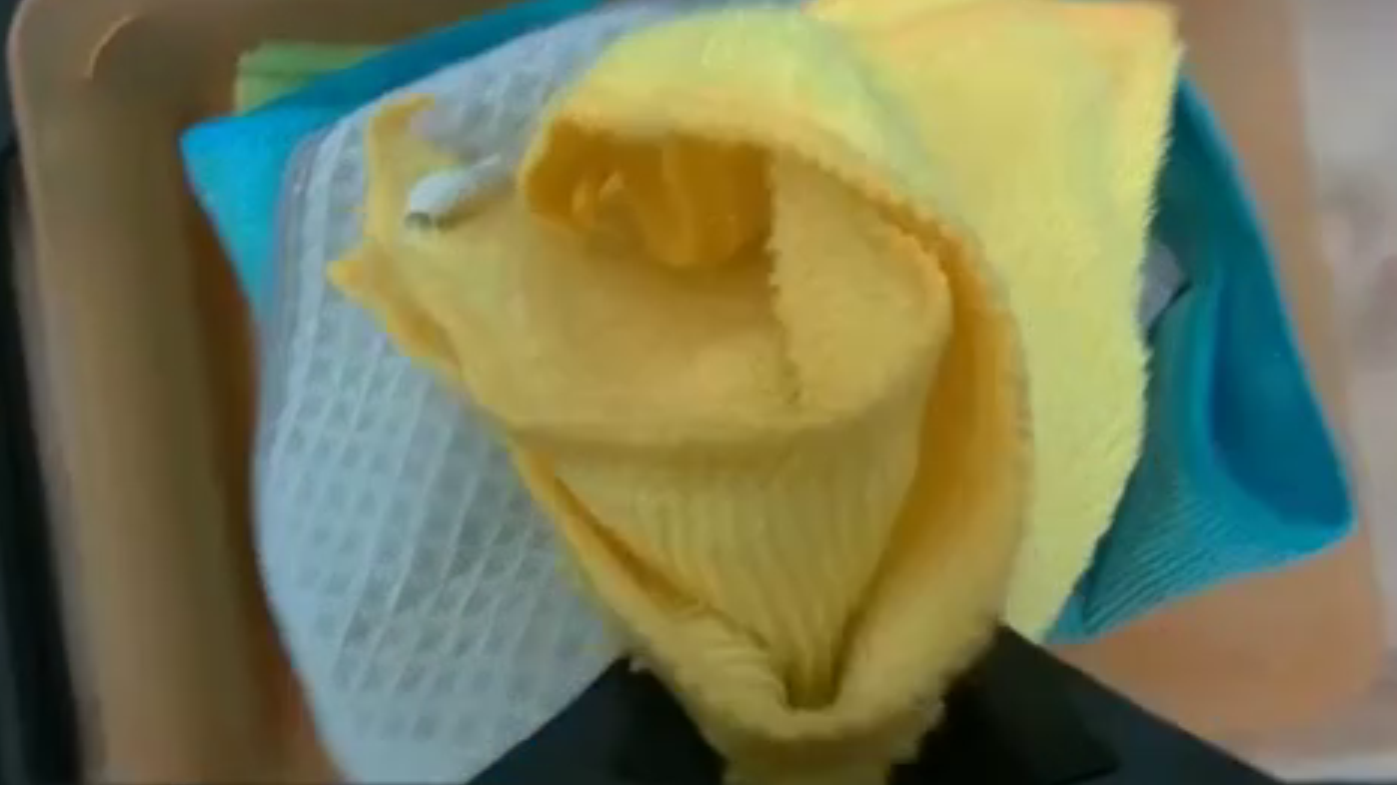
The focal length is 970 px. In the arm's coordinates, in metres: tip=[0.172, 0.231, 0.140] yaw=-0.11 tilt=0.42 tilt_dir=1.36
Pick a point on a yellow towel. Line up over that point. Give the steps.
Yellow towel: at (816, 355)
Spot straight below the gripper: (797, 596)
Offset right in the image ≈ -0.003 m
Offset up in the image ≈ 0.023 m
Image right, in the arm's axes = (cos(yaw), sin(yaw)) = (cos(-0.11), sin(-0.11)) = (0.994, -0.110)
Image up, in the arm's axes = (-sin(yaw), cos(yaw)) = (0.110, 0.994)
Move = offset right * image right + offset up * image up = -0.003 * (0.994, -0.110) + 0.023 * (0.110, 0.994) = (0.000, 0.023) m
Goal = tip + move = (0.172, 0.231) + (0.000, 0.023) = (0.172, 0.254) m
Length of the move = sqrt(0.000^2 + 0.023^2) = 0.023 m
Lined up before the move (within 0.02 m)? 0.023 >= 0.02, so no
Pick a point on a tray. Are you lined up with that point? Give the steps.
Tray: at (100, 477)
Spot straight below the gripper: (797, 596)
Offset right in the image ≈ -0.141 m
Offset up in the image ≈ 0.016 m
Image right, in the arm's axes = (cos(yaw), sin(yaw)) = (cos(-0.11), sin(-0.11)) = (0.994, -0.110)
Image up, in the arm's axes = (-sin(yaw), cos(yaw)) = (0.110, 0.994)
Move = offset right * image right + offset up * image up = -0.141 * (0.994, -0.110) + 0.016 * (0.110, 0.994) = (-0.138, 0.031) m
Goal = tip + move = (0.172, 0.231) + (-0.138, 0.031) = (0.034, 0.262) m
Length of the move = sqrt((-0.138)^2 + 0.031^2) = 0.141 m
Lined up (within 0.02 m)? 0.141 >= 0.02, so no
